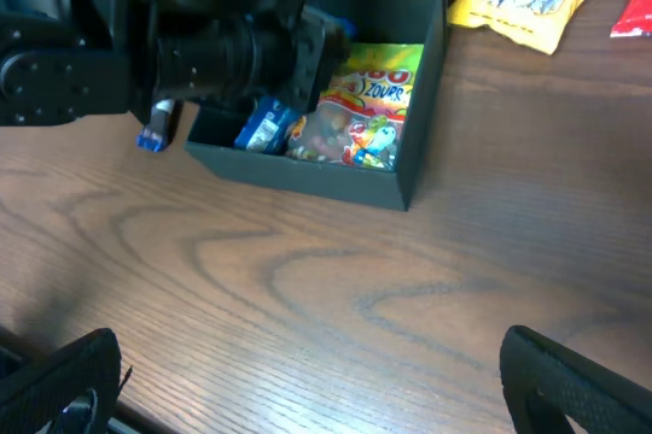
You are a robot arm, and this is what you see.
If this photo were flipped horizontally, left to right, would the blue packet at column 266, row 130 be on the left or right side of the red packet at column 641, row 19?
1: left
2: right
=> 2
Trimming the picture strip by strip from its top, does the red packet at column 641, row 19 survive longer than the blue packet at column 266, row 130?
1: no
2: yes
=> 1
Suppose two grippers wait at opposite side edges of the image. Which one, right or left, has the shorter reach to the yellow packet at column 529, row 19?
1: right
2: left
=> 1
With x increasing toward the image's left edge, which of the red packet at column 641, row 19 or the yellow packet at column 529, row 19 has the smaller x?
1: the red packet
2: the yellow packet
=> 1
With y measured upward from the image's bottom edge, is the y of the red packet at column 641, row 19 less than the y of the blue packet at column 266, row 130?
1: no
2: yes
=> 1
